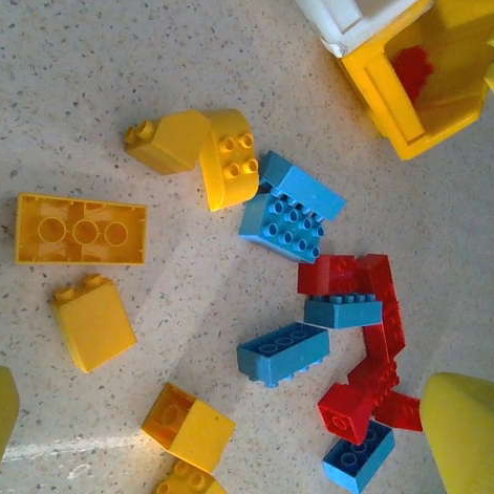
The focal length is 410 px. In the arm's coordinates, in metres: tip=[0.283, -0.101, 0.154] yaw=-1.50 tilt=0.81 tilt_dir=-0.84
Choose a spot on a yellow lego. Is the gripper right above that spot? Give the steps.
Yellow lego: at (189, 426)
Where the gripper would land: (36, 307)
Offset right in the image: about 0.072 m
Offset up in the image: about -0.069 m
Image right, in the arm's axes = (cos(yaw), sin(yaw)) = (cos(-1.50), sin(-1.50)) = (0.071, -0.997)
Image up, in the arm's axes = (-sin(yaw), cos(yaw)) = (0.997, 0.071)
Move = offset right * image right + offset up * image up = 0.072 * (0.071, -0.997) + (-0.069) * (0.997, 0.071) = (-0.064, -0.077) m
New position = tip + move = (0.283, -0.101) + (-0.064, -0.077) = (0.219, -0.178) m
Distance to move = sqrt((-0.064)^2 + (-0.077)^2) = 0.100 m
Lined up (within 0.02 m)? 0.100 >= 0.02, so no
